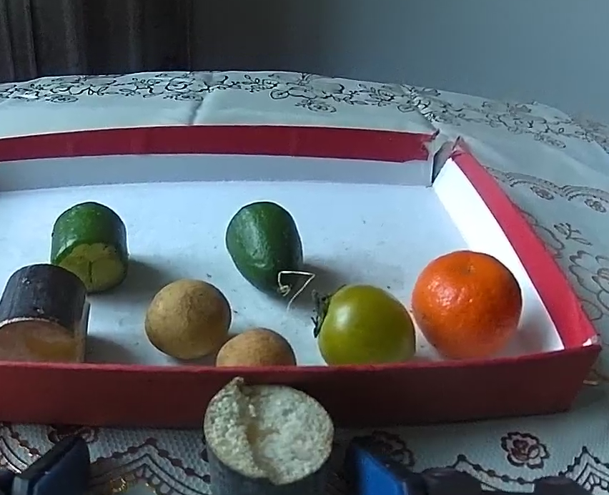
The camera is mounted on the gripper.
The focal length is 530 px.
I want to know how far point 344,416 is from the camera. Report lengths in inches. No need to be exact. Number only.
6
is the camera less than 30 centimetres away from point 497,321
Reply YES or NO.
YES
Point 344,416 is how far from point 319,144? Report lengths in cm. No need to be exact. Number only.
20
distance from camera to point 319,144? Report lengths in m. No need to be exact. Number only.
0.32
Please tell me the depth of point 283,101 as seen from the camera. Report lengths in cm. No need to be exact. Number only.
48
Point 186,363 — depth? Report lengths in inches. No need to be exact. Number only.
7
